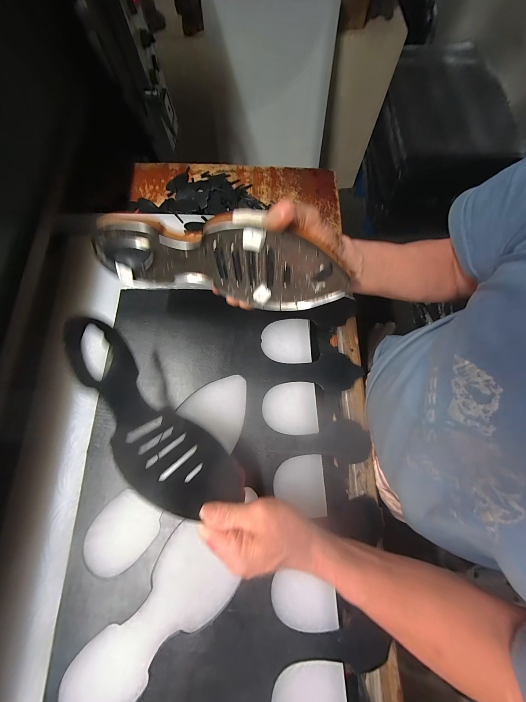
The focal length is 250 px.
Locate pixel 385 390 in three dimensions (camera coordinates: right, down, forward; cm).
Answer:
(18.4, 5.9, 37.2)

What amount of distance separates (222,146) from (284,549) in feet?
5.616

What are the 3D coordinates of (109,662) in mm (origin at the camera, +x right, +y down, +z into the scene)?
(-175, 353, 281)

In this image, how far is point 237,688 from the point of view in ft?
0.898

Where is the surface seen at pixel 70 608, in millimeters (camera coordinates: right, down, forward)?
(-232, 311, 299)

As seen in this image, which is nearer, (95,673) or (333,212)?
(95,673)

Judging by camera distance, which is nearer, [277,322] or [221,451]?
[221,451]

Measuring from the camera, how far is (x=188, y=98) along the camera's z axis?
107.2cm

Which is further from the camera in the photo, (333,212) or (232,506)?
(333,212)

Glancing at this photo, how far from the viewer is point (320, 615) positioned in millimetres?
300

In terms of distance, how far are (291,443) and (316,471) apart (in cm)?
4.9

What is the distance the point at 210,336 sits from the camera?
39.8cm

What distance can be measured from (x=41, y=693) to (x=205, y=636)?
0.627 feet

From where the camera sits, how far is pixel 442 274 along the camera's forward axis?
0.335 meters

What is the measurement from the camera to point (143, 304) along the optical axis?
411 millimetres

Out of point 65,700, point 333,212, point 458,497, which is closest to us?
point 458,497

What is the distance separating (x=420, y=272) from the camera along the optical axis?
0.329 metres

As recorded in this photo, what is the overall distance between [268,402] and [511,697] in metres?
0.335

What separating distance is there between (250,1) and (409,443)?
5.062ft

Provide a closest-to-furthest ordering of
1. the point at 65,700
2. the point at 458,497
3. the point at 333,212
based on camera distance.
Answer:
the point at 458,497
the point at 65,700
the point at 333,212

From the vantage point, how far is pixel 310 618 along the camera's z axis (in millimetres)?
298

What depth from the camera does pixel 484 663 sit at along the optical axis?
0.218m

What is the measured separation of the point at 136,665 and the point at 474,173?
1.821 metres
